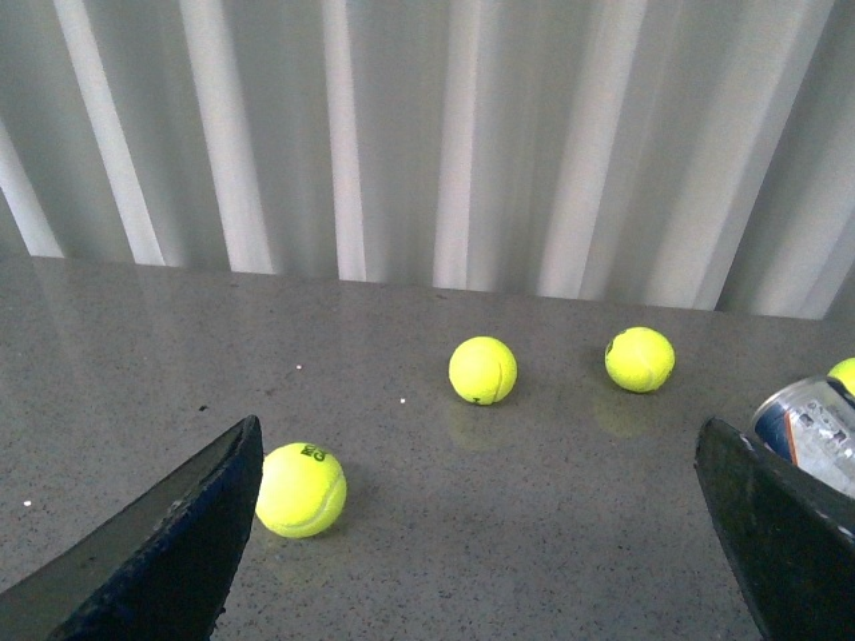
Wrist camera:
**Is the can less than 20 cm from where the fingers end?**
nope

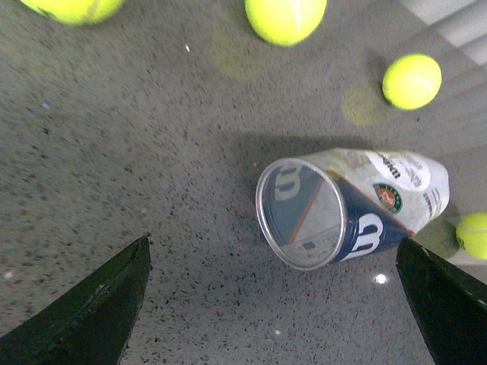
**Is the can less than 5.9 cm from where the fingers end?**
nope

